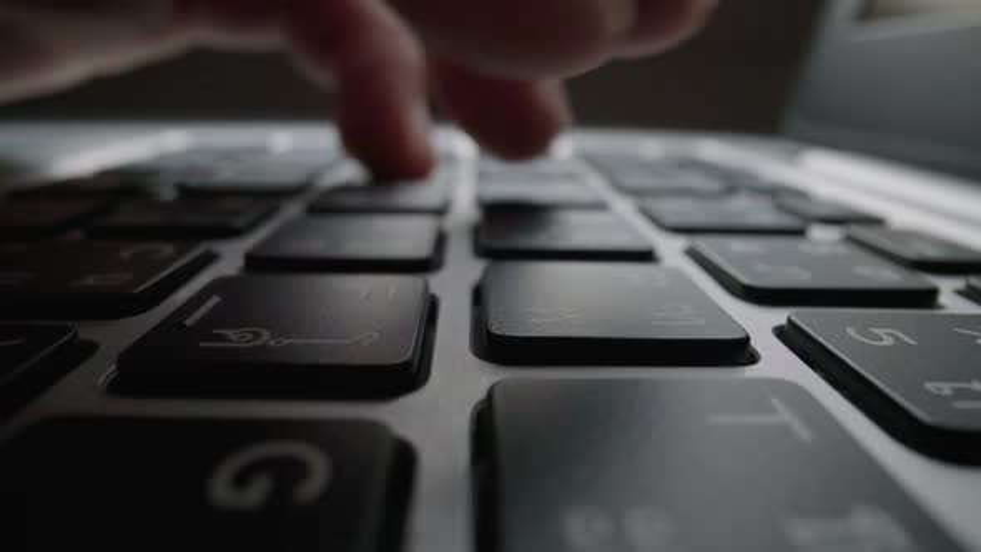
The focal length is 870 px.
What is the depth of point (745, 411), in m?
0.041
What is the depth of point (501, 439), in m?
0.039
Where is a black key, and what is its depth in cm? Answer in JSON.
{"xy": [290, 340], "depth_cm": 4.5}
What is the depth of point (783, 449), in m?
0.039
